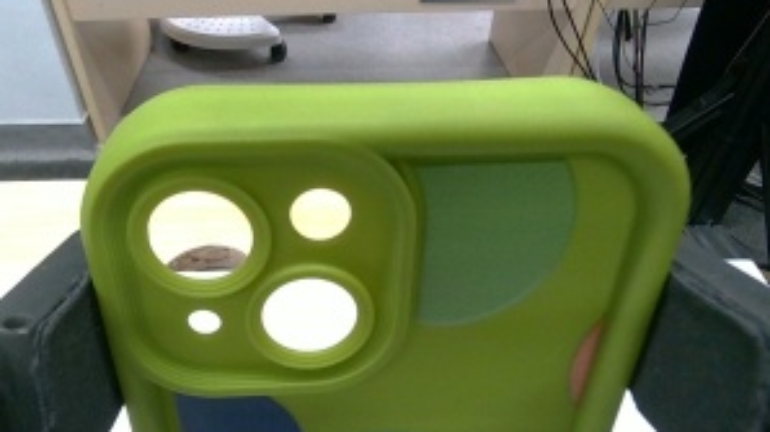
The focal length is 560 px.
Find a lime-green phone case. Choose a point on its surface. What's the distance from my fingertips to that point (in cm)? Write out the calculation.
Where the fingertips would meet: at (363, 241), depth ≈ 11.2 cm
Lime-green phone case: at (381, 327), depth ≈ 7.8 cm
Forward = object depth - fingertip depth = 7.8 - 11.2 = -3.4 cm
Right of the fingertips ≈ 0.0 cm
Down from the fingertips ≈ 1.0 cm
Distance = √(forward² + right² + down²) = √((-3.4)² + 0.0² + 1.0²) = 3.5 cm
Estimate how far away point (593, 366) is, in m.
0.082
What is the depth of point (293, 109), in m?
0.068
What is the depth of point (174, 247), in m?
0.296
